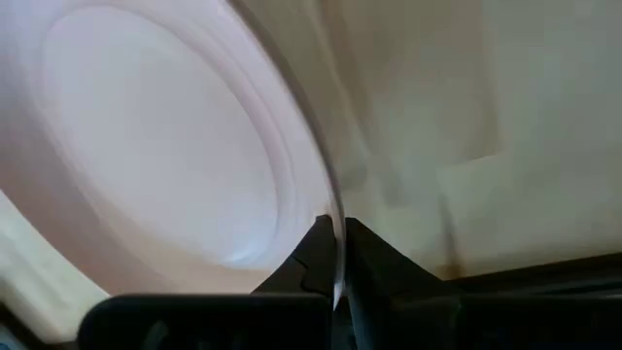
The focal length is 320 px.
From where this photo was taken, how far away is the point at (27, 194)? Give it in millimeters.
168
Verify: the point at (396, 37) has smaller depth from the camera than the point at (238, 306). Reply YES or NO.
NO
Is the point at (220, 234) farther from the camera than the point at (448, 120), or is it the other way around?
point at (448, 120)
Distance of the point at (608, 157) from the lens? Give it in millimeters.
206
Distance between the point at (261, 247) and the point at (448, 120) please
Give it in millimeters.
153
